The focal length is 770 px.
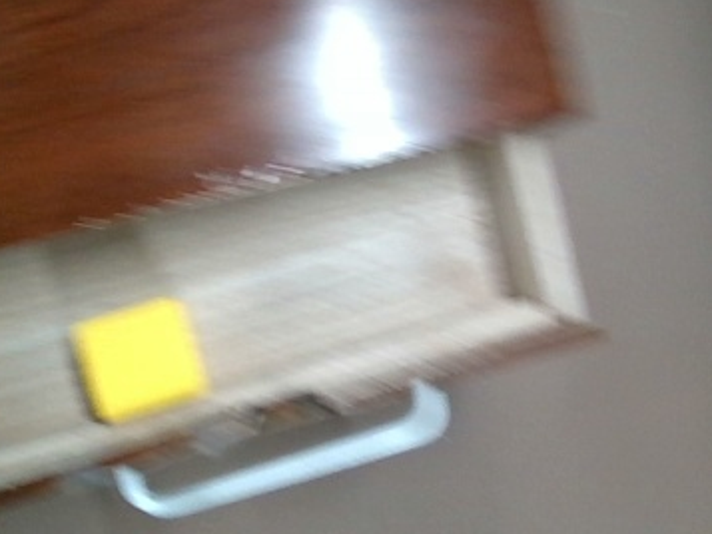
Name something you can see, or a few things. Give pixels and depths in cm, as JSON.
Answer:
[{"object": "block", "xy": [138, 357], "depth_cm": 39.1}]

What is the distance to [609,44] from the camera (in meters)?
0.604

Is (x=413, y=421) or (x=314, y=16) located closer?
(x=314, y=16)

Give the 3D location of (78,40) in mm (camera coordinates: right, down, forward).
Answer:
(-118, -96, 331)

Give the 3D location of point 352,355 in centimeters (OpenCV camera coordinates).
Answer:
(-0.2, 4.8, 41.8)

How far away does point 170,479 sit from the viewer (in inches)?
18.81

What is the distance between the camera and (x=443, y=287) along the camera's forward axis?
1.458ft

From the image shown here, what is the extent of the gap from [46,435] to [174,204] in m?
0.160

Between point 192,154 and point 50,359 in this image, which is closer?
point 192,154

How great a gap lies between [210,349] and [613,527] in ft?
1.162

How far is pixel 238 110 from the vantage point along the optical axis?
0.340 metres

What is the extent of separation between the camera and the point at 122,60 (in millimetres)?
333

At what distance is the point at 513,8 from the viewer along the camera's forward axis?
0.364 metres

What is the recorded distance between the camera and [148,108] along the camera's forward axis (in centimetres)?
33.4

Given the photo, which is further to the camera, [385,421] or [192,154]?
[385,421]

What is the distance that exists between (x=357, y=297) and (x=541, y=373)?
209 mm

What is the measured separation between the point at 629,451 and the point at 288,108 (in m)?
0.403

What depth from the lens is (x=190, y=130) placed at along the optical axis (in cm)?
33.6
